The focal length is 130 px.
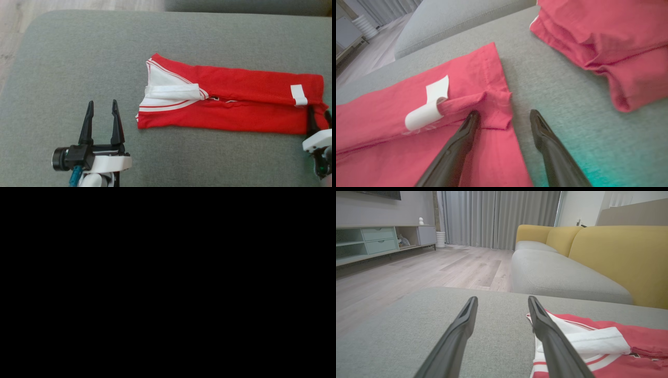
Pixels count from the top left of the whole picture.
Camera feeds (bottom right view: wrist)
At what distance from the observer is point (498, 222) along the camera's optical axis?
326.0 centimetres

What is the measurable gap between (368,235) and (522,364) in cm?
206.5

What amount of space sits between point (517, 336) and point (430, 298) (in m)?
0.266

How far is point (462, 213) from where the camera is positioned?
322.7 cm

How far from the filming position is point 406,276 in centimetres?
137.7

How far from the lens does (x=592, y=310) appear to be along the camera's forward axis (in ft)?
1.132

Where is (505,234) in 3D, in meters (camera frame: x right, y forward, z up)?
(0.088, 3.359, 1.478)

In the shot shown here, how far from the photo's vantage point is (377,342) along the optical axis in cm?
20.8

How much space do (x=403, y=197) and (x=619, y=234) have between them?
299.0 cm

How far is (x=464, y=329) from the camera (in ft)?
0.250

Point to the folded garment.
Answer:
(641, 334)

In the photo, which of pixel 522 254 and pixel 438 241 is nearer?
pixel 522 254

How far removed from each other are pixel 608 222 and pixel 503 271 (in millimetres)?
1296

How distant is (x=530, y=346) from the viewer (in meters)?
0.219

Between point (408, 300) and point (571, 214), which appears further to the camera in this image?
point (571, 214)

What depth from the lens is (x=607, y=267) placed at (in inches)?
33.86

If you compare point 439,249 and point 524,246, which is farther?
point 439,249

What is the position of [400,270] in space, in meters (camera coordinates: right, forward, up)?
(-1.235, 1.518, 0.240)
